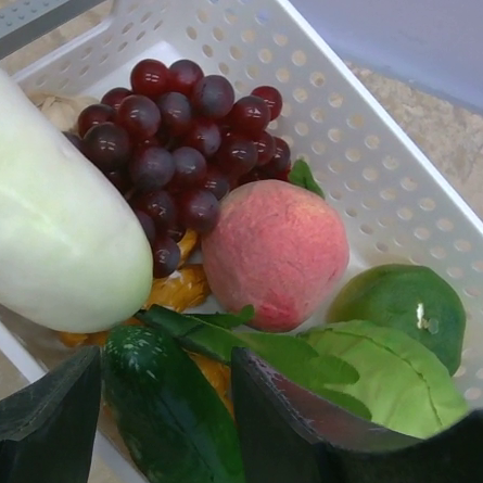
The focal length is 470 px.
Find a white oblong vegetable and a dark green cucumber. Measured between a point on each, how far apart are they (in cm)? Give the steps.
White oblong vegetable: at (18, 212), depth ≈ 14.3 cm
Dark green cucumber: at (175, 423), depth ≈ 14.6 cm
Offset across the image ≈ 8.1 cm
Depth offset = 14.6 - 14.3 = 0.3 cm
Straight-line distance = √(offset across the image² + depth offset²) = √(8.1² + 0.3²) = 8.1 cm
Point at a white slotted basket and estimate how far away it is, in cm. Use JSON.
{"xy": [219, 20], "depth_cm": 24.9}
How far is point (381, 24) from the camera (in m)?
0.348
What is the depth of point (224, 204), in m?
0.236
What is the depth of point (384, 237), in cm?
27.7
